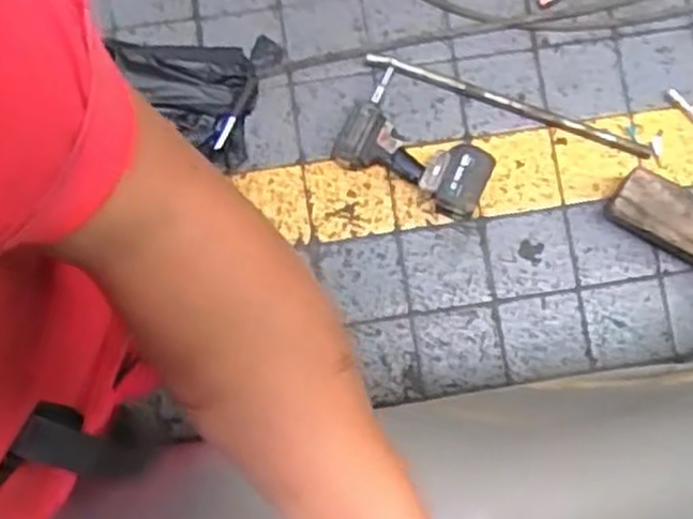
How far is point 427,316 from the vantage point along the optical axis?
1445mm

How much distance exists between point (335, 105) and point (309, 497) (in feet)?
4.052

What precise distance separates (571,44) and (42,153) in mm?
1368

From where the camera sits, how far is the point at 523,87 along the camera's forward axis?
1494mm

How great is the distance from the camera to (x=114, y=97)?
1.048ft

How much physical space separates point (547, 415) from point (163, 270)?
0.405m

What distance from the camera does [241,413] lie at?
0.370 metres

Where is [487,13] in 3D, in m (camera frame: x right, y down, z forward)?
(0.274, -0.469, 1.537)

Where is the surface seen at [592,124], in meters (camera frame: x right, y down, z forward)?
(0.461, -0.250, 1.468)

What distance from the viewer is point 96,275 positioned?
35.7 cm

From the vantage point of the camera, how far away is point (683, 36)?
1470 millimetres

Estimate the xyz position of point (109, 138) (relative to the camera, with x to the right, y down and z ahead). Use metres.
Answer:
(-0.087, -0.045, 0.318)

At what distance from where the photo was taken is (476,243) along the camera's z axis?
146.7cm

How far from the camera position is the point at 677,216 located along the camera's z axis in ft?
4.342

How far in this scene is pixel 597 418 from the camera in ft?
2.057

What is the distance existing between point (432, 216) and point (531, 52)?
36.4cm

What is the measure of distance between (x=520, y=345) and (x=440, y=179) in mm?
329

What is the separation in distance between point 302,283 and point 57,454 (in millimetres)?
192

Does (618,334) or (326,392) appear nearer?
(326,392)
